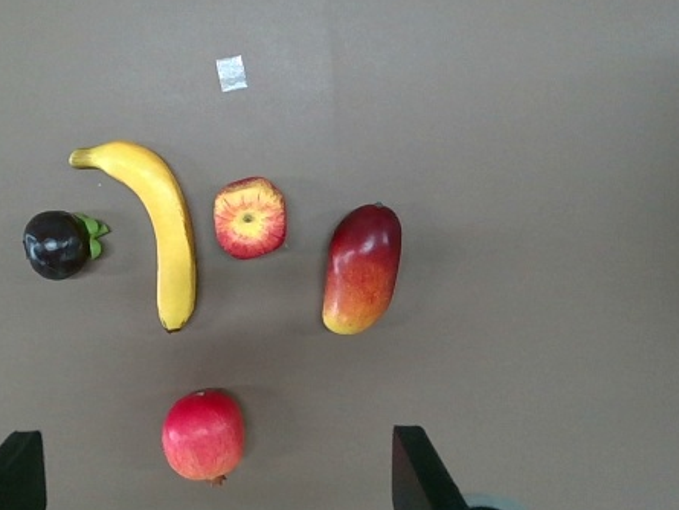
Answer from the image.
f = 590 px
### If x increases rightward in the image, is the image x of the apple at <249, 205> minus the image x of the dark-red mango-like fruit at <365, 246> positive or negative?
negative

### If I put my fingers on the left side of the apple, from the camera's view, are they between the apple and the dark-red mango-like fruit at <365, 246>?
no

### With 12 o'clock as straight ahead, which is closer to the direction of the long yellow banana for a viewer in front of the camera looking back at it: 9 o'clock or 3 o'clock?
3 o'clock

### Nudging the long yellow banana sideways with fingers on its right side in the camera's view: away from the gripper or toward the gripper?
away from the gripper

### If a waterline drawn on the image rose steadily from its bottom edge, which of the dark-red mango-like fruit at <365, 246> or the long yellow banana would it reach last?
the long yellow banana

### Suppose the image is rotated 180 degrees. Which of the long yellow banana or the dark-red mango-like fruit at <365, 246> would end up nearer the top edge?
the dark-red mango-like fruit

